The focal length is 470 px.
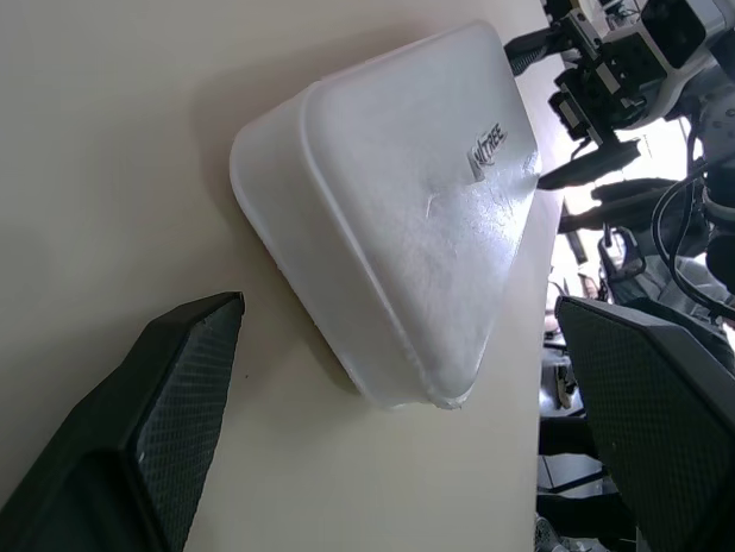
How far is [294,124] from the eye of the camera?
0.300ft

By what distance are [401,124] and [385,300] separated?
0.145 ft

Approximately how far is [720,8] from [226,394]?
0.284m

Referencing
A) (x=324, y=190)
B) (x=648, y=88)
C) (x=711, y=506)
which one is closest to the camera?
(x=711, y=506)

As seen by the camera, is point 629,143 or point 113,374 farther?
point 629,143

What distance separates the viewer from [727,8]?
0.225 m

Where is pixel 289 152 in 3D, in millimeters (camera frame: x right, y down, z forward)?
(-15, -24, 91)

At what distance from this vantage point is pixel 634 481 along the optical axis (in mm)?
73

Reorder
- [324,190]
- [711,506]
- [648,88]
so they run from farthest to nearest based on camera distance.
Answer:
1. [648,88]
2. [324,190]
3. [711,506]

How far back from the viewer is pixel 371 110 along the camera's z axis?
0.343 feet

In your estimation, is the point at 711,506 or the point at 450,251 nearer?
the point at 711,506

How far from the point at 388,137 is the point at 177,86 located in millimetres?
48

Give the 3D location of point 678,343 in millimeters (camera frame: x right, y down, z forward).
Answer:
(48, 10, 71)

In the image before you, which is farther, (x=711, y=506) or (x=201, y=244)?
(x=201, y=244)

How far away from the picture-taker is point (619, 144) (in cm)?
26.9

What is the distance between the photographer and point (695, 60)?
0.786ft

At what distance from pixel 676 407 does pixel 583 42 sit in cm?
26.7

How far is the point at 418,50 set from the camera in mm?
140

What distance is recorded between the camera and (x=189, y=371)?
0.235ft

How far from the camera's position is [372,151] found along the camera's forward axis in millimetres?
100

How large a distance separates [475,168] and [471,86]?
36 millimetres

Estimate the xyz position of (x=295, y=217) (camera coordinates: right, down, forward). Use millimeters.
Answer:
(-15, -12, 97)

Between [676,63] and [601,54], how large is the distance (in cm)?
3.8
